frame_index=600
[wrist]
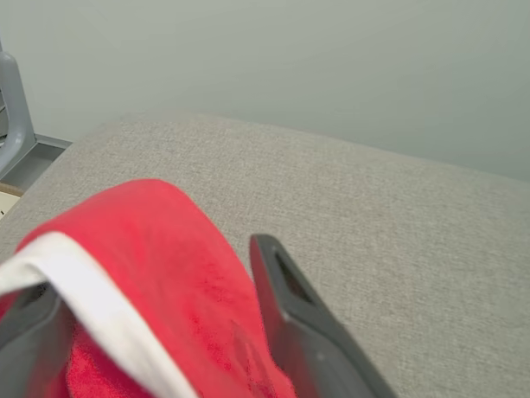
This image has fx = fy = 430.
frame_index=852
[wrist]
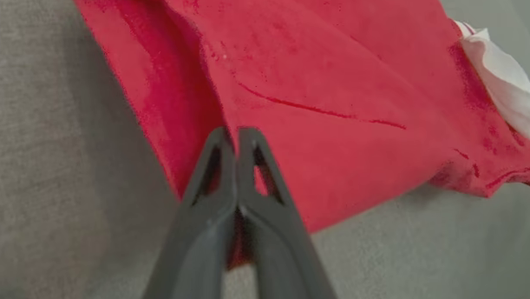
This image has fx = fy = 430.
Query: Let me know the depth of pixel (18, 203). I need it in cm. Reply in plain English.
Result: Looks like 12.9 cm.
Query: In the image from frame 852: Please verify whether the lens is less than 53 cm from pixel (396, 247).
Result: yes
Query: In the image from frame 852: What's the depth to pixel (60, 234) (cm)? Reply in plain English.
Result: I'd estimate 13.4 cm.
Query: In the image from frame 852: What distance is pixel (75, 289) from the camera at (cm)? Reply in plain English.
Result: I'd estimate 13.5 cm.
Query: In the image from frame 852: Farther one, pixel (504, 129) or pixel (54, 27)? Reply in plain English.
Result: It would be pixel (504, 129).
